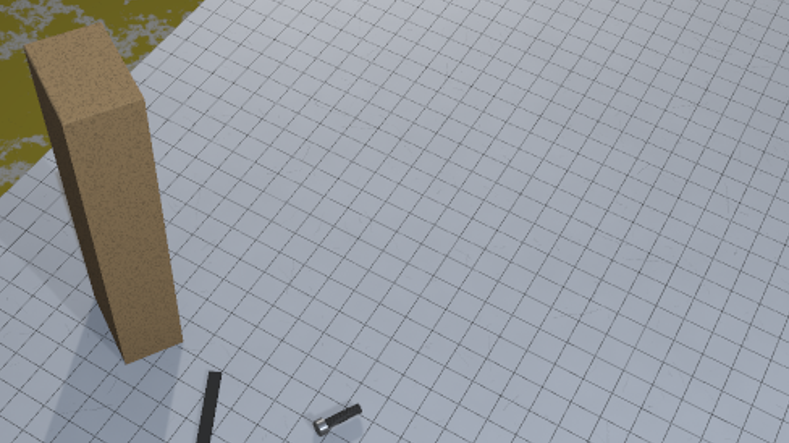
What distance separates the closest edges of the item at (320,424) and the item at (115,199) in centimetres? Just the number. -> 11.9
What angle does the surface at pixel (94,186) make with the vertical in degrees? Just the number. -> 0
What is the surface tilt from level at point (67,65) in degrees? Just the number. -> 0
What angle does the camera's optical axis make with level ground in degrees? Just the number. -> 51
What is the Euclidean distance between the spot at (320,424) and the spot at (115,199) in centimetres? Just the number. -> 22.0
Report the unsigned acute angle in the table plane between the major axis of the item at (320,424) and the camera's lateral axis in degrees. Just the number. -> 32
